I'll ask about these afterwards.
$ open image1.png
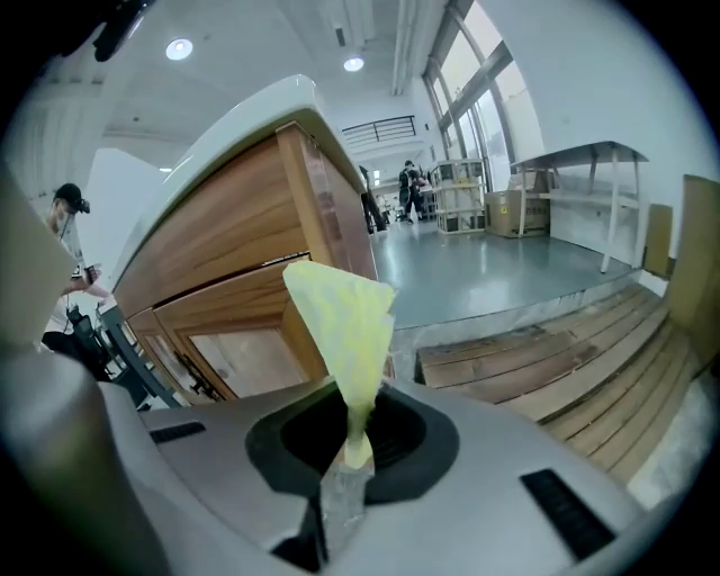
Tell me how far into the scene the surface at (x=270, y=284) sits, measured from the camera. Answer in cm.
10.6
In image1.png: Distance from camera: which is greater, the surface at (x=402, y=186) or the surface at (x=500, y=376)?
surface at (x=402, y=186)
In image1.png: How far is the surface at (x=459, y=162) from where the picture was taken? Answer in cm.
156.7
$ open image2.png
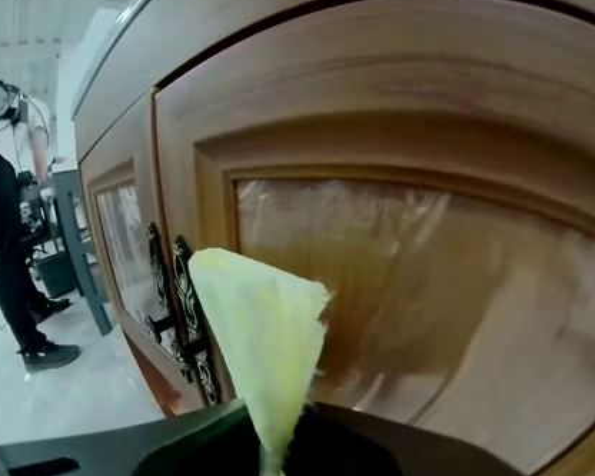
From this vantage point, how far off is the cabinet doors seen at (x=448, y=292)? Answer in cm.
5.5
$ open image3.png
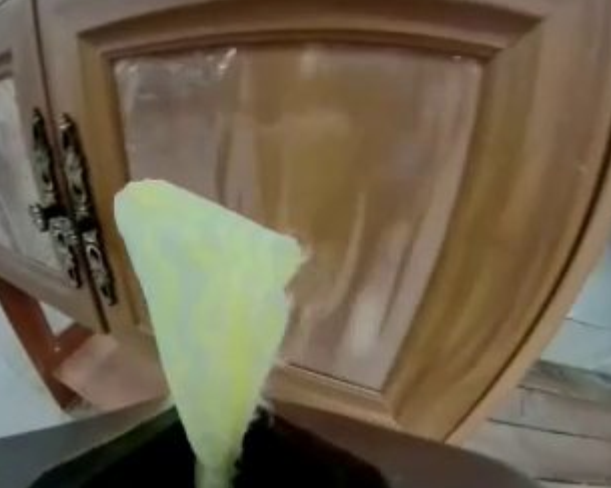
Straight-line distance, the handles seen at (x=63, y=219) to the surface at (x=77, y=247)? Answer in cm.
2.4
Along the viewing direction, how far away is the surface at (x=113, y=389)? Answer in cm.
42.0
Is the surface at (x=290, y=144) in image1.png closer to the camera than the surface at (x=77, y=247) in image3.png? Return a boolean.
true
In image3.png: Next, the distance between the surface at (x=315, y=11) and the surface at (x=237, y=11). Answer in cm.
3.0
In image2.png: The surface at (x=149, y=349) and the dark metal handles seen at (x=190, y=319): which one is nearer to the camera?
dark metal handles seen at (x=190, y=319)
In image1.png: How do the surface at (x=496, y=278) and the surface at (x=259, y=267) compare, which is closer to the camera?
surface at (x=259, y=267)
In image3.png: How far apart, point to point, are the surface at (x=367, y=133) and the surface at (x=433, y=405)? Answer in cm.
15.5
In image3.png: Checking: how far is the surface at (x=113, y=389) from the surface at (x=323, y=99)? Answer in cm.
54.9
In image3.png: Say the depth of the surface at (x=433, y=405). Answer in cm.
16.9
